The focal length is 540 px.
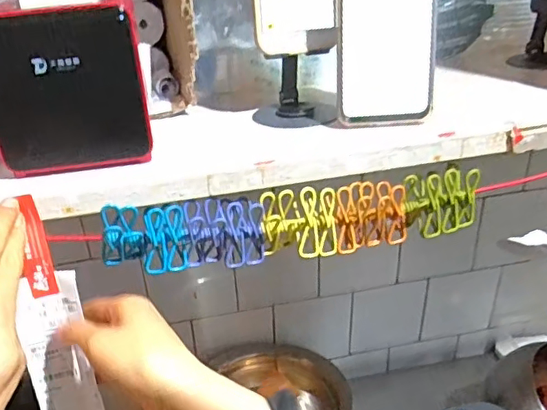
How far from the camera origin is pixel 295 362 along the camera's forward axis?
95.2 cm

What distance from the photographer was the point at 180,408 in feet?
1.024

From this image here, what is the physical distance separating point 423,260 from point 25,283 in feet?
2.617

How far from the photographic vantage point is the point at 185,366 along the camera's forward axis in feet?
1.055

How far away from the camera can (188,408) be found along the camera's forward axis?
311 mm

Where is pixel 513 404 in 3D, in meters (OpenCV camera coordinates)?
(0.377, 0.319, 0.841)

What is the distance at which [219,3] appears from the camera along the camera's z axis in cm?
65.2

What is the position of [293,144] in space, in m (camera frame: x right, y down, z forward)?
(0.015, -0.047, 0.463)

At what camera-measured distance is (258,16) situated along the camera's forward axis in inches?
19.55

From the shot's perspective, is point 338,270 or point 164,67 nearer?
point 164,67

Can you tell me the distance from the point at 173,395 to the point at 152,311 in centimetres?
7.3

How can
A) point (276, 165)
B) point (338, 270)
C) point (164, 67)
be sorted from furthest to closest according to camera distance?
point (338, 270) → point (164, 67) → point (276, 165)

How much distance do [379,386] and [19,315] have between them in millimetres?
877

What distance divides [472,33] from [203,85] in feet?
1.093

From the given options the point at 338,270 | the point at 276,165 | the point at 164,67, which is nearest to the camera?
the point at 276,165

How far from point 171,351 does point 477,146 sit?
0.299 meters

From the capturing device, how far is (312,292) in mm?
1003

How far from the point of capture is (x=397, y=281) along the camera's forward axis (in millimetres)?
1043

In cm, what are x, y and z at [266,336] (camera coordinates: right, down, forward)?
(-1.5, 25.5, 101.3)

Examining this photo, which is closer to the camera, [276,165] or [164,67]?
[276,165]

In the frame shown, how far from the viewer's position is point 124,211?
1.330 feet
